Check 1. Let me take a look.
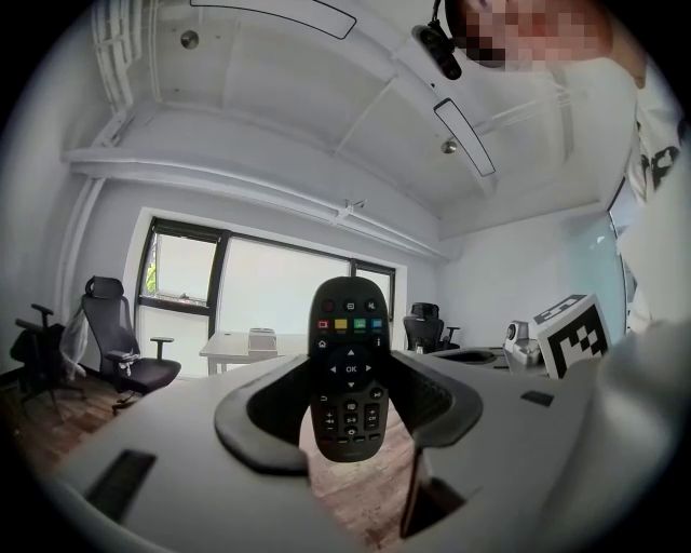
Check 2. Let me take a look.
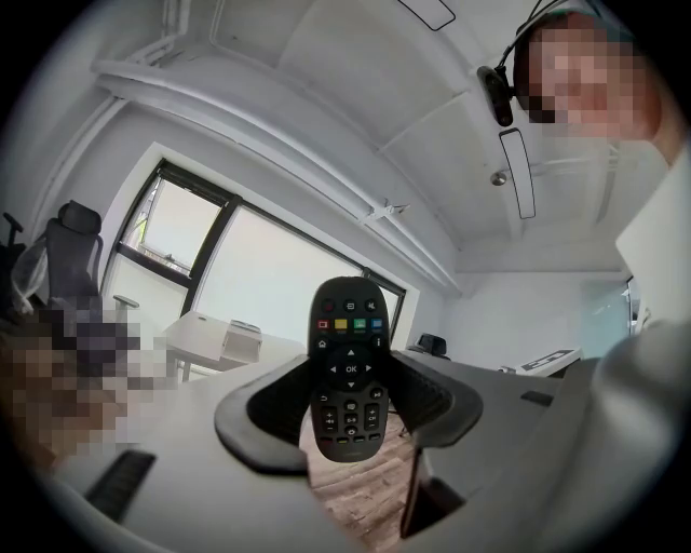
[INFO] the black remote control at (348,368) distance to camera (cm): 9
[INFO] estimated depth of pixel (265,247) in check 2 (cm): 150
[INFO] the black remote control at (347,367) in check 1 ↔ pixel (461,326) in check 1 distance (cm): 338
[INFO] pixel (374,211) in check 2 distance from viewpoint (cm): 128
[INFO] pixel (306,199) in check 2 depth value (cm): 138
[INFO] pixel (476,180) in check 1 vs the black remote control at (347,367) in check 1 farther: pixel (476,180) in check 1
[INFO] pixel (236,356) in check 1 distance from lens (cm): 80
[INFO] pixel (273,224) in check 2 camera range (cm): 154
